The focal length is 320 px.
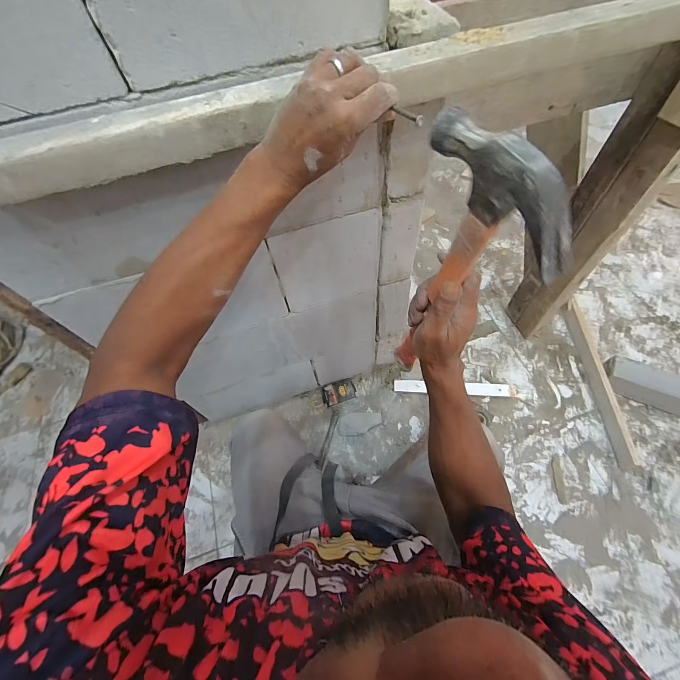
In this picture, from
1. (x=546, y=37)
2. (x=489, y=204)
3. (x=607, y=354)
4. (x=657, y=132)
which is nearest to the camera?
(x=489, y=204)

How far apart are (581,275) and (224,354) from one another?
33.64 inches

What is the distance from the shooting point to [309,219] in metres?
0.488

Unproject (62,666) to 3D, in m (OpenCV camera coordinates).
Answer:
(-0.126, 0.149, 0.145)

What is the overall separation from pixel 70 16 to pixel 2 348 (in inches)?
49.08

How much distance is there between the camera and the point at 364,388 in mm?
992

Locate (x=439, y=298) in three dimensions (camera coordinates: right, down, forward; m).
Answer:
(0.096, -0.040, 0.310)

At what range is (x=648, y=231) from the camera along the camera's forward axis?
119.1 centimetres

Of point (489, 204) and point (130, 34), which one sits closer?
point (489, 204)

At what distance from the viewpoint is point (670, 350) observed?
3.223ft

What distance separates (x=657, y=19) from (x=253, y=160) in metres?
0.462

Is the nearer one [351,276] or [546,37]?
[546,37]

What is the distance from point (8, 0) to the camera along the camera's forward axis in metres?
0.243

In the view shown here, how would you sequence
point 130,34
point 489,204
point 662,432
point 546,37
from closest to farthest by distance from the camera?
1. point 489,204
2. point 130,34
3. point 546,37
4. point 662,432

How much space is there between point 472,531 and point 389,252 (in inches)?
18.06

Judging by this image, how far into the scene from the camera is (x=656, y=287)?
1.084 m

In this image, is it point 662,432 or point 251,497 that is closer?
point 251,497

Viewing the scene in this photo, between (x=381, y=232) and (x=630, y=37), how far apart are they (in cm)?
35.6

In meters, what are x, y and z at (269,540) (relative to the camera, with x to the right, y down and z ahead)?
(-0.121, 0.345, 0.550)

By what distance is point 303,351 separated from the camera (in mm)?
806

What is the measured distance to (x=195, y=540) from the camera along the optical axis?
808 millimetres

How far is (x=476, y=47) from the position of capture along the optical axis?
1.057 feet

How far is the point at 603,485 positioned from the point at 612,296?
2.065 ft
